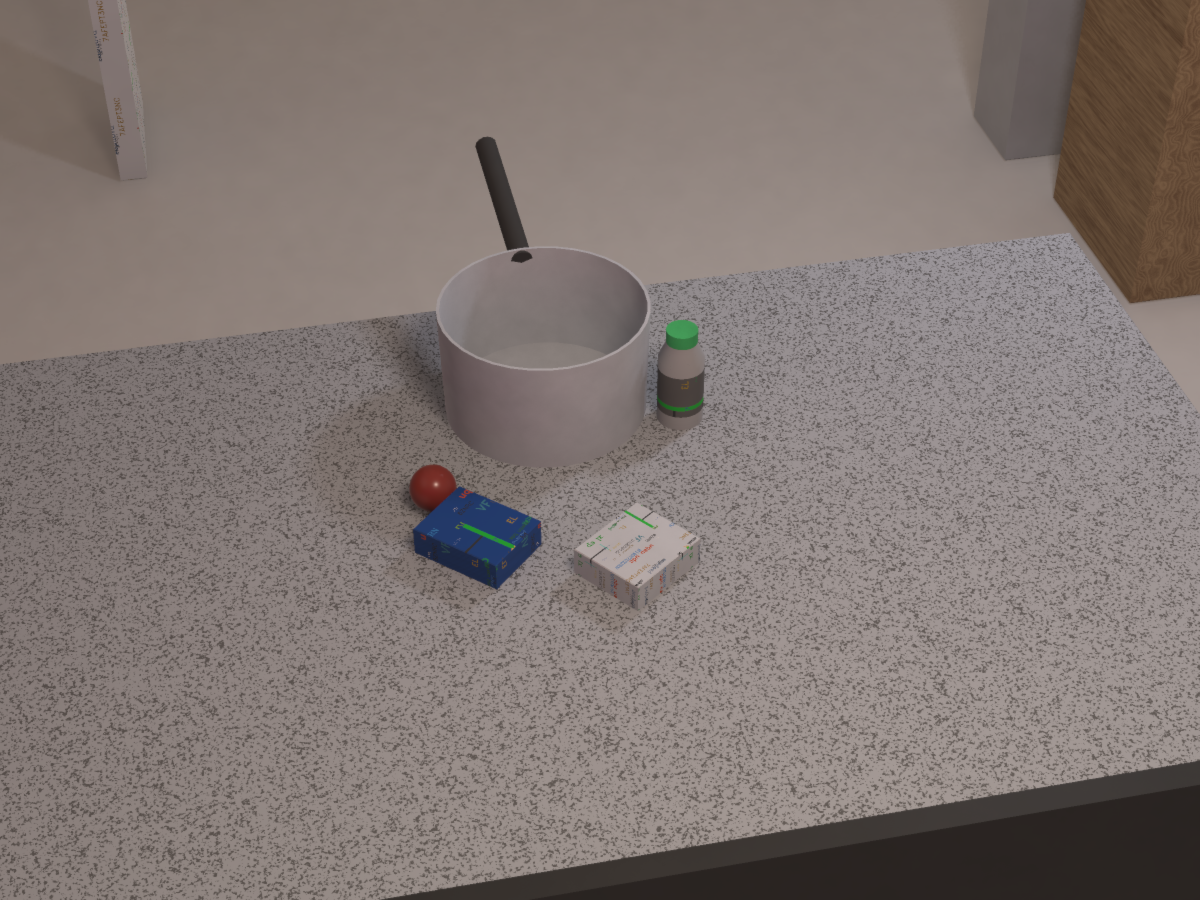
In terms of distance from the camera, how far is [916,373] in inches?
76.70

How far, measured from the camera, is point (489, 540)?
1717 millimetres

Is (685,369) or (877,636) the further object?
(685,369)

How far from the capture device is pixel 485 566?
1701mm

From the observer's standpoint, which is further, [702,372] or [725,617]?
[702,372]

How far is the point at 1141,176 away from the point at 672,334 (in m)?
1.449

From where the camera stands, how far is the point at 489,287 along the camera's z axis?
1.922 meters

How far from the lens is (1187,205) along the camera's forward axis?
302.2cm

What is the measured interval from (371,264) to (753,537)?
1.588m

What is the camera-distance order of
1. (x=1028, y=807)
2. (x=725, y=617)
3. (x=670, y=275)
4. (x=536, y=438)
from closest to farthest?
(x=1028, y=807)
(x=725, y=617)
(x=536, y=438)
(x=670, y=275)

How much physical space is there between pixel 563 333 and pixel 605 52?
1.908 metres

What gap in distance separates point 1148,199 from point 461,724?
5.928 ft

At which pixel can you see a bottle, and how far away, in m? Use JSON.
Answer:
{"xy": [680, 377], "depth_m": 1.841}

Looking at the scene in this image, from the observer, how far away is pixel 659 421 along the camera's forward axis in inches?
74.39

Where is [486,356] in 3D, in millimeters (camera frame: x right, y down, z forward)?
(-113, -93, 1965)

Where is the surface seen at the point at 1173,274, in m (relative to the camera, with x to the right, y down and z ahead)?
(0.900, -0.275, 3.103)

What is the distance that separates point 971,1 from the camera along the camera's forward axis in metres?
3.930

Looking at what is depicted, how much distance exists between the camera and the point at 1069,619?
66.18 inches
